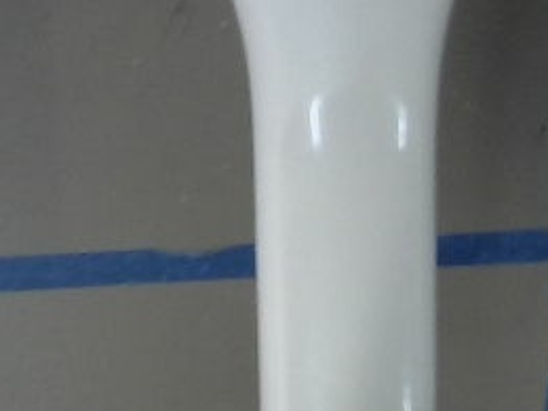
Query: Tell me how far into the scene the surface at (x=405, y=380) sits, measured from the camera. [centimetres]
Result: Around 12.5 cm
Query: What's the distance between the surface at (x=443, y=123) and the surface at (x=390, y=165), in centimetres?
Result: Around 13.9 cm
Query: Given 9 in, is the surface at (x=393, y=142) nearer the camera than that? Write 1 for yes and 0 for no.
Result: 1
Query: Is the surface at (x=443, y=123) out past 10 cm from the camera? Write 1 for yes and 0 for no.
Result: 1
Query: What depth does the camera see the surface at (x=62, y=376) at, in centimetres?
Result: Around 26.9 cm
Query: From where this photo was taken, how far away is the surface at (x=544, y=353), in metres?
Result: Around 0.289 m
